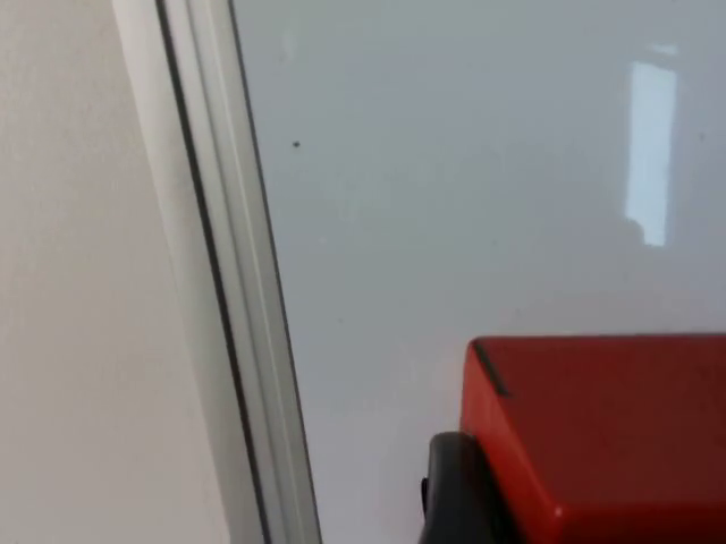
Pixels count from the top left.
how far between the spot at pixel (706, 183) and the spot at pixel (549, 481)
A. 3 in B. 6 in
A.
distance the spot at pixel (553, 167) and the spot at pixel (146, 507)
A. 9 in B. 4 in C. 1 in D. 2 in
B.
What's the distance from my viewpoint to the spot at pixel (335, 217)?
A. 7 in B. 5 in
B.
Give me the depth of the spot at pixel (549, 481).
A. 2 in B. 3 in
B.
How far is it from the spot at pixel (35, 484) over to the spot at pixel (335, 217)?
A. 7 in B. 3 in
B.
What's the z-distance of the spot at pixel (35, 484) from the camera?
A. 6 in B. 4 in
A.
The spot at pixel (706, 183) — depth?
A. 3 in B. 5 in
B.
